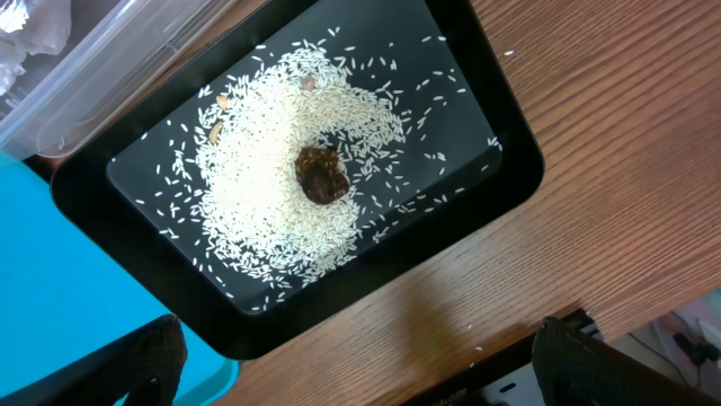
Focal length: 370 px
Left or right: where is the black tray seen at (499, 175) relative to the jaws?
right
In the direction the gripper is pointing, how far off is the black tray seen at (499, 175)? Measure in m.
roughly 0.190 m
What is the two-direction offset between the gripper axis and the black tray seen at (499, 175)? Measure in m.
0.107 m right, 0.026 m down
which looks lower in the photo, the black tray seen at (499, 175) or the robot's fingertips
the robot's fingertips
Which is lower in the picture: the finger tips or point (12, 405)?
point (12, 405)
